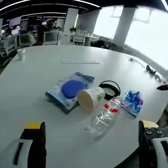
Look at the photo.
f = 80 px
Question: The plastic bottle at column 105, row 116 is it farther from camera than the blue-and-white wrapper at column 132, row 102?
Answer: No.

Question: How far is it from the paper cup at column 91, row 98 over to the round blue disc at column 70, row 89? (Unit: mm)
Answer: About 115mm.

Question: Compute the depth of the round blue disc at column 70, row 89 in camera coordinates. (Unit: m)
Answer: About 0.320m.

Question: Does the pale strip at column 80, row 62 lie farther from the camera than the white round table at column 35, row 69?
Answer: Yes.

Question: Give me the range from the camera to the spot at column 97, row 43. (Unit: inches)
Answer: About 101.1in.

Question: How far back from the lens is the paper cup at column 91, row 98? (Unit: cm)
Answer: About 23.5cm.

